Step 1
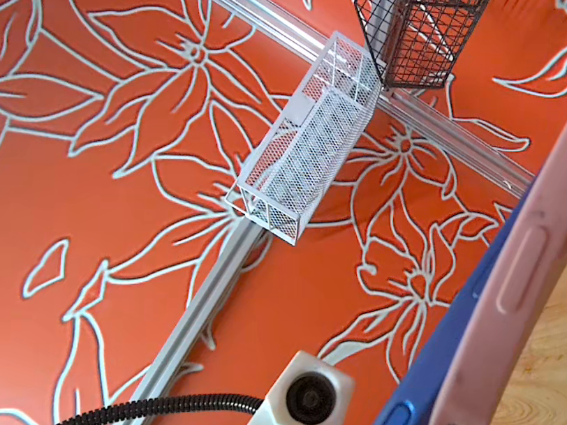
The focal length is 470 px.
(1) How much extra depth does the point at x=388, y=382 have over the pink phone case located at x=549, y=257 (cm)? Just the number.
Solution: 62.2
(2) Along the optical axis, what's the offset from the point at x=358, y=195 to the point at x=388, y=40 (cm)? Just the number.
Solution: -13.0
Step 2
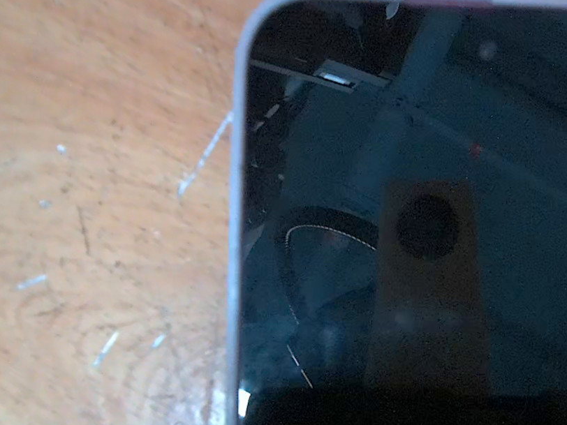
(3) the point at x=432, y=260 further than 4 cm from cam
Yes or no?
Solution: Yes.
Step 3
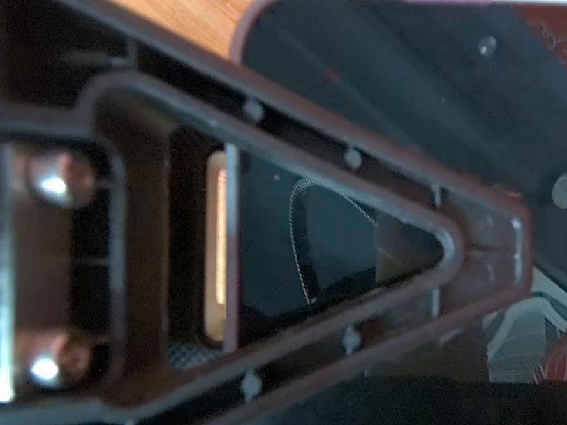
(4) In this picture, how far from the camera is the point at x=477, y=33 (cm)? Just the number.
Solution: 8.0
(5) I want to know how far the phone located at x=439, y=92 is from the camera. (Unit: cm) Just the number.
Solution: 8.2
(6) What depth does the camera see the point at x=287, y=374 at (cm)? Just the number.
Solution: 7.0
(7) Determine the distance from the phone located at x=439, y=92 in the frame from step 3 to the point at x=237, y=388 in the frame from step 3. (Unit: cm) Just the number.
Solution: 5.7
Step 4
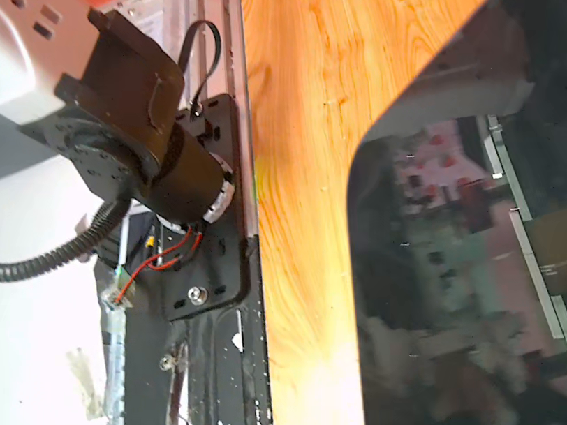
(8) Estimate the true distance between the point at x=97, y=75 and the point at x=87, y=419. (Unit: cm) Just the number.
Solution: 23.6
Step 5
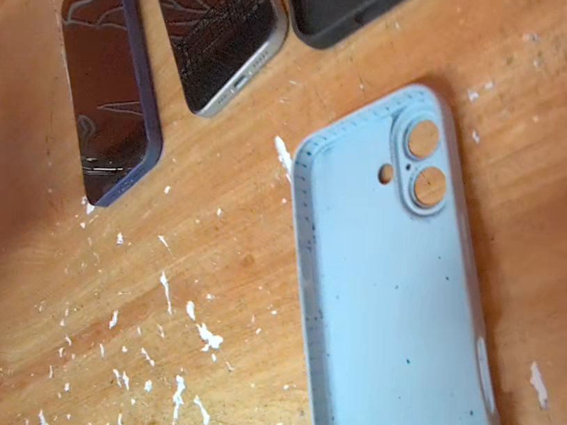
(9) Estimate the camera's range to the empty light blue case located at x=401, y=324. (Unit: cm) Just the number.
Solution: 16.7
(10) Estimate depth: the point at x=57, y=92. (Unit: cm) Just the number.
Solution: 39.3
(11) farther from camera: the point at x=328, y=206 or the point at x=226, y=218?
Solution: point at x=226, y=218
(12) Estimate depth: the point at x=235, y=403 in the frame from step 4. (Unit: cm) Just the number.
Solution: 34.5
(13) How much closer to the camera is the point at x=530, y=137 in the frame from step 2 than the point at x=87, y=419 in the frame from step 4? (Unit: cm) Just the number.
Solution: 31.7
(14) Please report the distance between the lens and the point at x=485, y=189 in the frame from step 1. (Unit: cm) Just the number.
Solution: 77.2
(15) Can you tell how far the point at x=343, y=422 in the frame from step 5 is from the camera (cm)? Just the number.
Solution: 18.0
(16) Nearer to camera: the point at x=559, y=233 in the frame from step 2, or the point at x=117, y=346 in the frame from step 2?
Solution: point at x=559, y=233 in the frame from step 2
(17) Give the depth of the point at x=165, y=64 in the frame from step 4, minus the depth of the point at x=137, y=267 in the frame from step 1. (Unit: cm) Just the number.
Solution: -40.3
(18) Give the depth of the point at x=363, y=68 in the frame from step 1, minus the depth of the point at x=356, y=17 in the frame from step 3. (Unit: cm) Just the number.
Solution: 59.7
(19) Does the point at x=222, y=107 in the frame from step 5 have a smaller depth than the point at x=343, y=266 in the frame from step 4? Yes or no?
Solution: Yes.
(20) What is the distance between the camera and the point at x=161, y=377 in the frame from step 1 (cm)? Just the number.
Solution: 69.9
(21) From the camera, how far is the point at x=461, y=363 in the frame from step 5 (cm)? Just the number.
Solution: 14.7
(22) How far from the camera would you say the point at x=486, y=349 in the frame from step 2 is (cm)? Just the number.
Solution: 8.2
